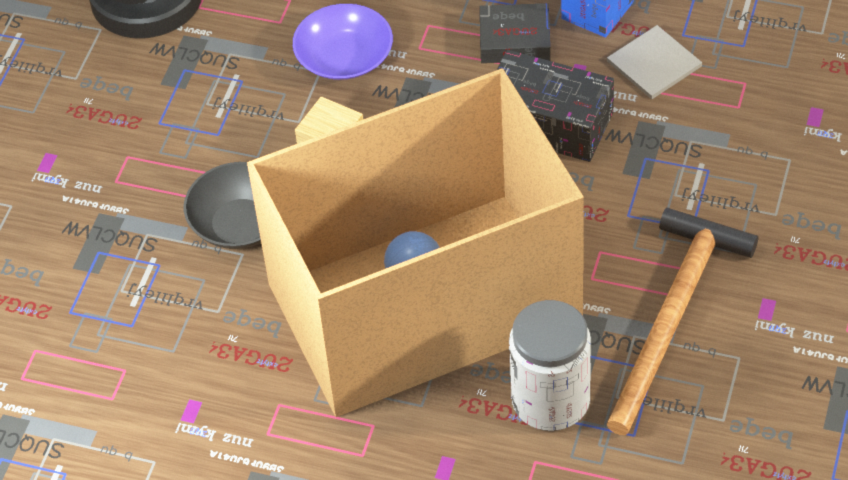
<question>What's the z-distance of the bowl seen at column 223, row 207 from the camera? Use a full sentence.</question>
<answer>The range from the camera to the bowl seen at column 223, row 207 is 2.67 meters.</answer>
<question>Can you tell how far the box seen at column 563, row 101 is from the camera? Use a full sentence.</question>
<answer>The image puts the box seen at column 563, row 101 at a depth of 2.67 meters.</answer>
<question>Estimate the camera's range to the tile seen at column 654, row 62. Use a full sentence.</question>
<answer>The camera sees the tile seen at column 654, row 62 at a depth of 2.77 meters.</answer>
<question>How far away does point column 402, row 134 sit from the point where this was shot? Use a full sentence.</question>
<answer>The distance between the lens and point column 402, row 134 is 2.50 meters.</answer>
